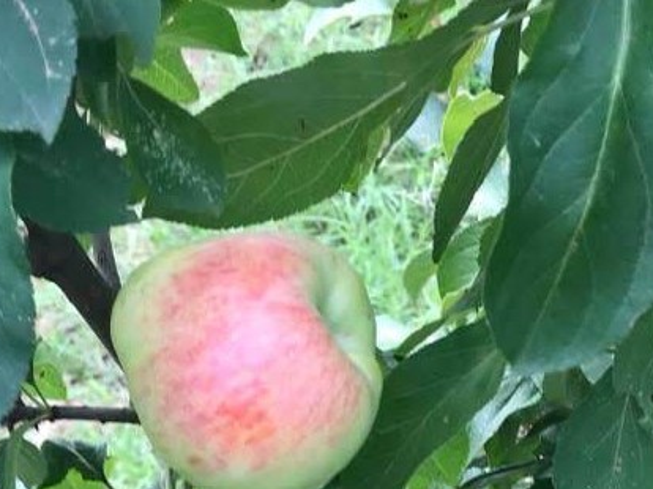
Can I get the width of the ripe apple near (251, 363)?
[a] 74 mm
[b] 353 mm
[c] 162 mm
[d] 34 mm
[a]

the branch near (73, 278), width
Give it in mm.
18 mm

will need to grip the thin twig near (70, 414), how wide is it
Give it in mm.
4 mm

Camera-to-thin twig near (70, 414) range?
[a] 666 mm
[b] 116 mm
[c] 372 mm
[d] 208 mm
[a]

